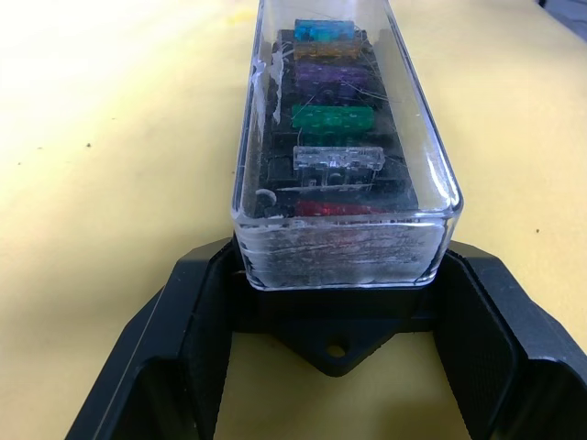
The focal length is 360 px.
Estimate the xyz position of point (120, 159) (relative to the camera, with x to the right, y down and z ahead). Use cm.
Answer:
(-6.6, -2.4, 13.6)

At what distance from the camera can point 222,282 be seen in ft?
0.250

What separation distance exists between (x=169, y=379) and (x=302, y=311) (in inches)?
1.19

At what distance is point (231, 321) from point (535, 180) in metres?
0.114

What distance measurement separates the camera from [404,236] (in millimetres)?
65

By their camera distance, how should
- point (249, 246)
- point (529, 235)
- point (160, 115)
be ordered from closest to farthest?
point (249, 246) → point (529, 235) → point (160, 115)

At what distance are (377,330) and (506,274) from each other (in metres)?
0.028

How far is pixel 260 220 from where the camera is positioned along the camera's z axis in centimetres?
6.3

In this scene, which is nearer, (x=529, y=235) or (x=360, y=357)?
(x=360, y=357)

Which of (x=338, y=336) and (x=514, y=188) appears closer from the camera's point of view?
(x=338, y=336)

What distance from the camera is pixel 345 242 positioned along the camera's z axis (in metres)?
0.066

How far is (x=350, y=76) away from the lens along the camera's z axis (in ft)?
0.365

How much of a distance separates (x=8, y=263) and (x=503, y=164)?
0.167 meters

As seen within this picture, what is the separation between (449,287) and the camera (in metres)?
0.076

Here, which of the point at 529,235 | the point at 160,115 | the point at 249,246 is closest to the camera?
the point at 249,246

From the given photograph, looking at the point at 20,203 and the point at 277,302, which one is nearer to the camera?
the point at 277,302

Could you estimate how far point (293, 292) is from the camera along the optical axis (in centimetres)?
7.4

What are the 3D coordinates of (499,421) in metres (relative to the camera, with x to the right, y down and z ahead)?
(0.036, 0.035, 0.063)

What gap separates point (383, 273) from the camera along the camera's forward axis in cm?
7.1

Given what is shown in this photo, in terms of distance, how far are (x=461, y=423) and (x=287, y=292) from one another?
0.049 meters

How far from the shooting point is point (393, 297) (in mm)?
75

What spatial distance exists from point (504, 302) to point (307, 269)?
0.116ft

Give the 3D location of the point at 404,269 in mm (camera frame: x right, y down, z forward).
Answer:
(21, 9, 70)
